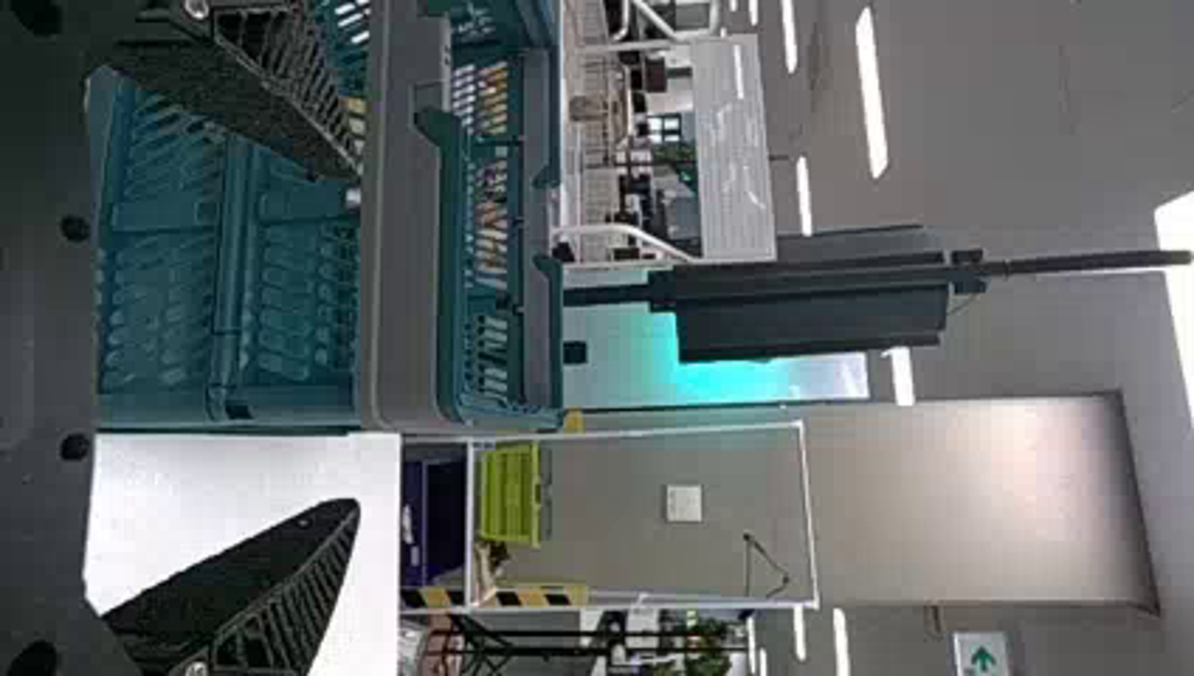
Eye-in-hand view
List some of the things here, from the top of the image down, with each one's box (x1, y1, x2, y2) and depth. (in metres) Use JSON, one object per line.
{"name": "teal plastic crate", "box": [99, 0, 563, 431], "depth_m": 0.352}
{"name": "white framed panel", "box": [690, 34, 777, 262], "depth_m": 1.748}
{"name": "lime green plastic crate", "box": [482, 442, 543, 546], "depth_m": 2.038}

